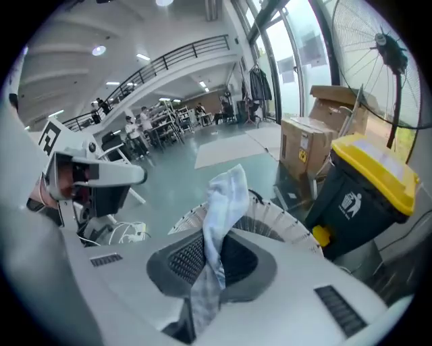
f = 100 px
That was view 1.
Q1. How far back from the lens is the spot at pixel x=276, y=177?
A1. 0.91 m

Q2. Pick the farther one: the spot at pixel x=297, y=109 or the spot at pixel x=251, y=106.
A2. the spot at pixel x=251, y=106

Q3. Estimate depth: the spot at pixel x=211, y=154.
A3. 1.69 m

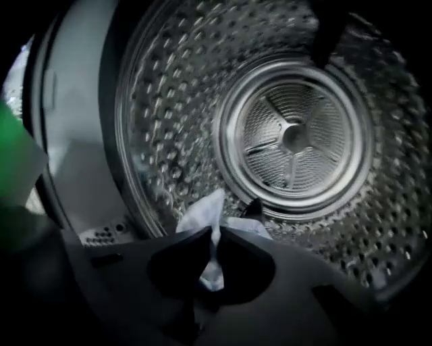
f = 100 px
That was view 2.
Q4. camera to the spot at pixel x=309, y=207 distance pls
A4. 0.29 m

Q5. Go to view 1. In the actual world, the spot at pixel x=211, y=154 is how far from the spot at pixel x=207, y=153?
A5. 0.11 m

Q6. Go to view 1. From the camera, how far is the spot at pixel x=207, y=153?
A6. 1.76 m

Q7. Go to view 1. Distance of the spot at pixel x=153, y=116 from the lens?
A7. 3.80 m

